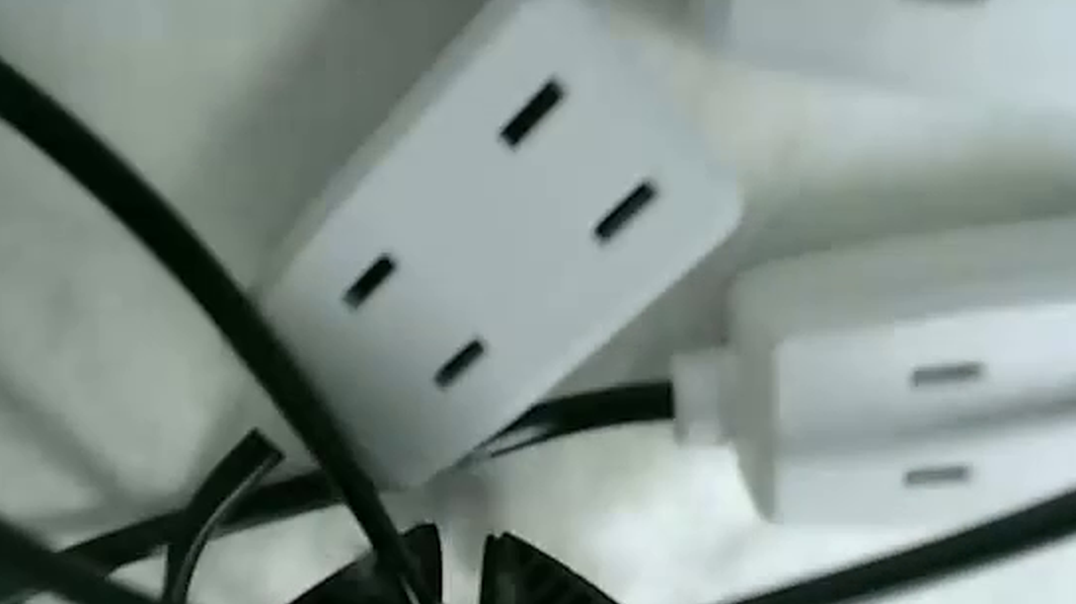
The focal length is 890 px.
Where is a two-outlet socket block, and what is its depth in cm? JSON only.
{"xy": [494, 222], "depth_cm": 9.0}
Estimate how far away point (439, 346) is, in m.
0.10
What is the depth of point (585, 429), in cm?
11.7
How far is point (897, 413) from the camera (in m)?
0.10
